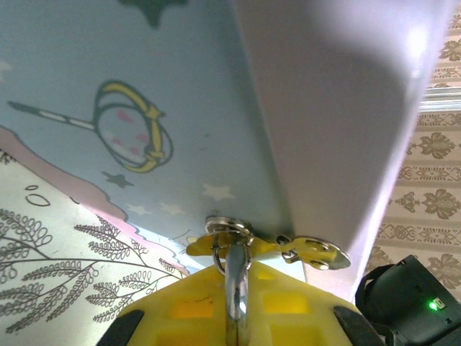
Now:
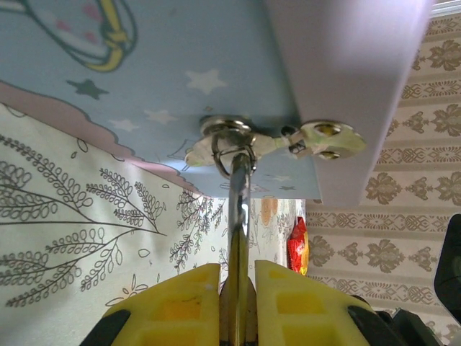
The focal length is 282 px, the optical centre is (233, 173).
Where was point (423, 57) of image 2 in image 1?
[415, 144]
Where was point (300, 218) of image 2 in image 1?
hidden
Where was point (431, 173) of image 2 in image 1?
[421, 252]
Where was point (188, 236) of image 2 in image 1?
hidden
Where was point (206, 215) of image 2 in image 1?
hidden
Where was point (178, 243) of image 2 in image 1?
hidden
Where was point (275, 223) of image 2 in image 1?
hidden
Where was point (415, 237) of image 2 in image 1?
hidden
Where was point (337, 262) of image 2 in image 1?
hidden
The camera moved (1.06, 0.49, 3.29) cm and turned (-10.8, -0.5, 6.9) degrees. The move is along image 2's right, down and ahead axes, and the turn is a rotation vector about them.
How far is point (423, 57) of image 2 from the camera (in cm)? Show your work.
In image 1: (415, 144)
Lens distortion: small
Corrected for the turn = (415, 144) rotated by (10.8, 0.5, -6.9) degrees = (419, 65)
Shift in y = 65 - 57 = 8 px, too small to triangulate
Depth by eye ≈ 60.4 cm
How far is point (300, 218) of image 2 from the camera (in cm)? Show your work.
In image 1: hidden, so can't triangulate
Depth by eye ≈ 46.6 cm
